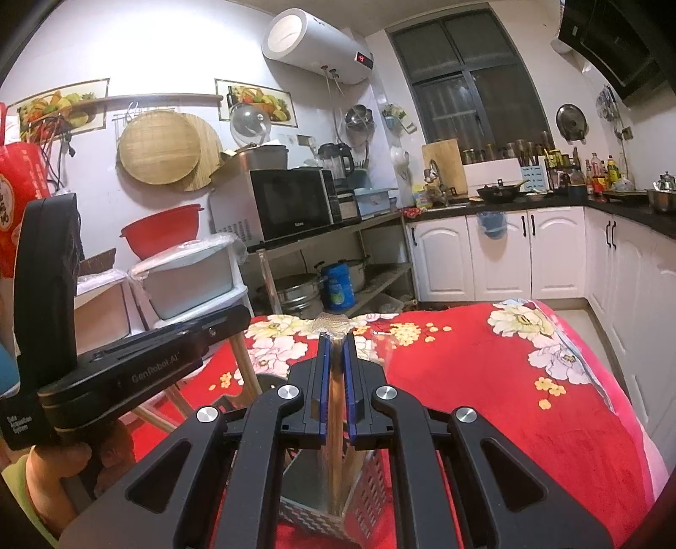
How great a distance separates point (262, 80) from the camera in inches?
47.77

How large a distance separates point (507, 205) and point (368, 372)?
1.61 m

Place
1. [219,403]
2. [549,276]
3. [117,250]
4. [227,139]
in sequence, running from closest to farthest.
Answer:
[219,403], [117,250], [227,139], [549,276]

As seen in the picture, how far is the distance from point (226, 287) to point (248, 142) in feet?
2.68

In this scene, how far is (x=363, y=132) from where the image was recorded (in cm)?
181.1

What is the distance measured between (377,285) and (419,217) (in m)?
0.60

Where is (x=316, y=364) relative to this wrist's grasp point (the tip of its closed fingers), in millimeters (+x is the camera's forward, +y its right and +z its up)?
(-31, -9, 2)

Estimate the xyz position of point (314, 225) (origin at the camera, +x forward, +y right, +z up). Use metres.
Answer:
(1.042, -0.086, 0.213)

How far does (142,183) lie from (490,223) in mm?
1773

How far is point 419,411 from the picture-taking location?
6.9cm

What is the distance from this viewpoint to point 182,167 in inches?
34.12

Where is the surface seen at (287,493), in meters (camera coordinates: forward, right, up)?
(0.147, -0.038, -0.169)

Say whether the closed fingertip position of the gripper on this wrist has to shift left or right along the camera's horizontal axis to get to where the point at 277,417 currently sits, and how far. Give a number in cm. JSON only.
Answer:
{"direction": "left", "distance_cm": 1.8}

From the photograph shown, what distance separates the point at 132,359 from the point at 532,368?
44.1 centimetres

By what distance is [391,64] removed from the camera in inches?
68.85

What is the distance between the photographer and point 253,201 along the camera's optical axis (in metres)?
0.81

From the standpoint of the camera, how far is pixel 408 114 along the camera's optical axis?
187.1cm

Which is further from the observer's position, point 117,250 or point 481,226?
point 481,226

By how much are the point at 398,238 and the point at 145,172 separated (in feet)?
5.06

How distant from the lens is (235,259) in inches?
31.52

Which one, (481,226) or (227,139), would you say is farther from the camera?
(481,226)

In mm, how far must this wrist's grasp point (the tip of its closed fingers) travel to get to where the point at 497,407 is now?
268

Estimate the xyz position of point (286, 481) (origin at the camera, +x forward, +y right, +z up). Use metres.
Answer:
(0.149, -0.037, -0.155)

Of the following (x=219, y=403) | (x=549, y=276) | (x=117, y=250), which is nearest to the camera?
(x=219, y=403)

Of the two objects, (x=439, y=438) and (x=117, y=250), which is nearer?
(x=439, y=438)

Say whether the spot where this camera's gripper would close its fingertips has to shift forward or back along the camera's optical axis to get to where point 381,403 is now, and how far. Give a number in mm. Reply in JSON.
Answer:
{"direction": "back", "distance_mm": 55}

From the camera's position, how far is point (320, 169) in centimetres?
110.3
